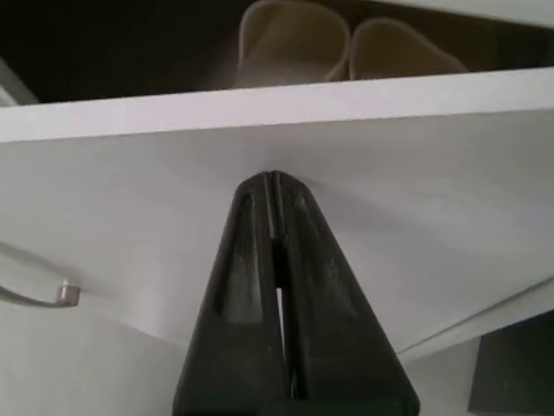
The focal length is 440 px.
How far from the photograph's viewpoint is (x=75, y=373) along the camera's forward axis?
93.5 centimetres

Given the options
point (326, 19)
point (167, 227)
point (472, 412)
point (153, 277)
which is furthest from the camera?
point (472, 412)

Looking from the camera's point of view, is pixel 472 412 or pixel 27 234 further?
pixel 472 412

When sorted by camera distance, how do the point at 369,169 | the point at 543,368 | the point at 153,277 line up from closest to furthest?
the point at 369,169
the point at 153,277
the point at 543,368

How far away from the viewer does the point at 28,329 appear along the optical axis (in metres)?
0.977

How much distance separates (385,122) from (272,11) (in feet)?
0.969

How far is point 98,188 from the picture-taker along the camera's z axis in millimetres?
137

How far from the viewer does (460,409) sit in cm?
86.4

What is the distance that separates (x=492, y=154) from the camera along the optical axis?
0.388ft

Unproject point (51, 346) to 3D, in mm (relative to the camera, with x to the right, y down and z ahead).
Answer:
(-517, 318, 958)

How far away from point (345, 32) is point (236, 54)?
0.332ft

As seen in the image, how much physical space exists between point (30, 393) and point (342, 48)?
98.8cm

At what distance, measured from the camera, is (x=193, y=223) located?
0.534ft

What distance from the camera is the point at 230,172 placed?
0.420 feet

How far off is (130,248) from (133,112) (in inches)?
3.66

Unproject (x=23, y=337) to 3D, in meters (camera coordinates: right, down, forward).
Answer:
(-0.592, 0.303, 0.970)

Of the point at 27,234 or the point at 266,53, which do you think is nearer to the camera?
the point at 27,234

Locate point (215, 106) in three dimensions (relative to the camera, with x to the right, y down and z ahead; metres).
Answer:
(-0.016, -0.026, 0.111)

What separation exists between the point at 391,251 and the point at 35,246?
6.06 inches

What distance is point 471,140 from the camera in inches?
4.40

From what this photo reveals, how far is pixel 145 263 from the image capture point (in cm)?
20.9

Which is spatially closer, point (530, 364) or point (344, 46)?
point (344, 46)

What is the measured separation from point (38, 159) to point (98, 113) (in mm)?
25
